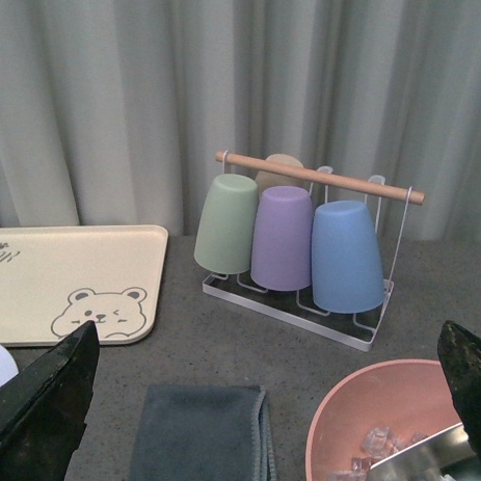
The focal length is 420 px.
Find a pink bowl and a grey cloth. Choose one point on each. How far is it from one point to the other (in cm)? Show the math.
Pink bowl: at (403, 395), depth: about 33.9 cm
Grey cloth: at (202, 433), depth: about 37.9 cm
Gap in the image plane: about 17.6 cm
Depth gap = 37.9 - 33.9 = 4.0 cm
Total distance = sqrt(gap in the image plane^2 + depth gap^2) = sqrt(17.6^2 + 4.0^2) = 18.0 cm
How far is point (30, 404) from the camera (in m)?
0.071
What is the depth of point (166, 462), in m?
0.357
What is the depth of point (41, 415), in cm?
7.4
